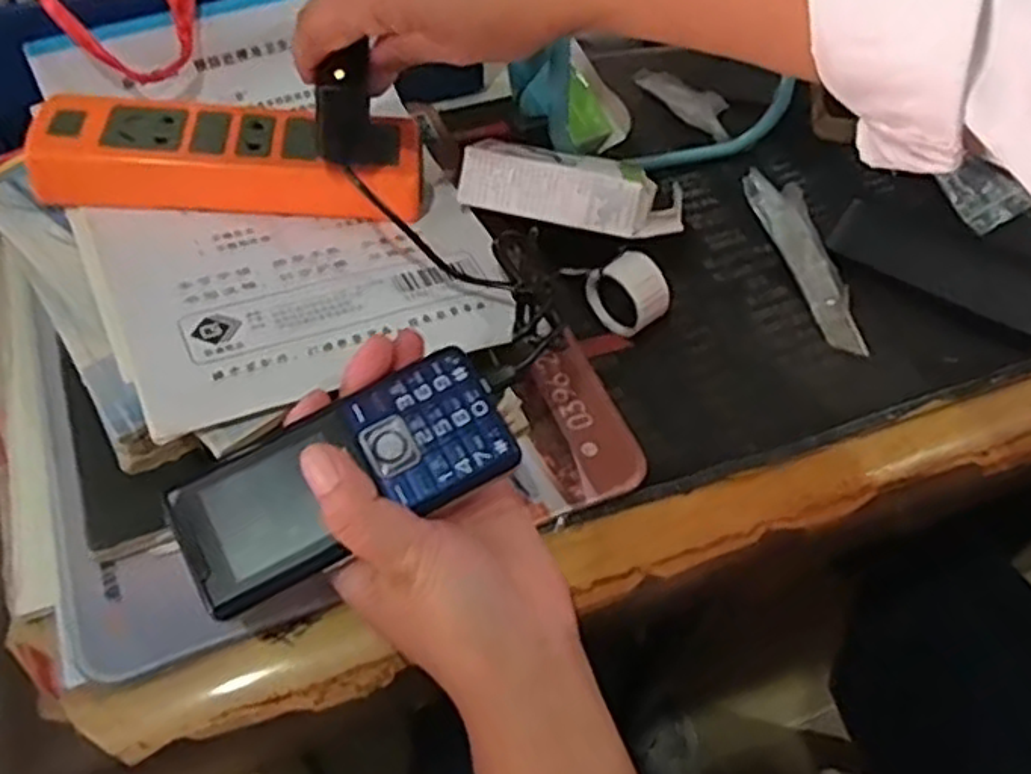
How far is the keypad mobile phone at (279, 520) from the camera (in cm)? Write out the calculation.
Opposite edges: (186, 565), (491, 398)
Actual span parallel to the image plane: about 13.2 cm
Span in pixels = sqrt((491 - 186)^2 + (565 - 398)^2) = 348 px
Focal length: about 870 px
Depth = focal length * actual span / span in pixels = 870 * 13.2 / 348 = 33.0 cm
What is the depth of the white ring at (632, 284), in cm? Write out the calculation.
Opposite edges: (595, 315), (661, 270)
Actual span parallel to the image plane: about 4.1 cm
Span in pixels = sqrt((661 - 595)^2 + (315 - 270)^2) = 80 px
Depth = focal length * actual span / span in pixels = 870 * 4.1 / 80 = 44.6 cm
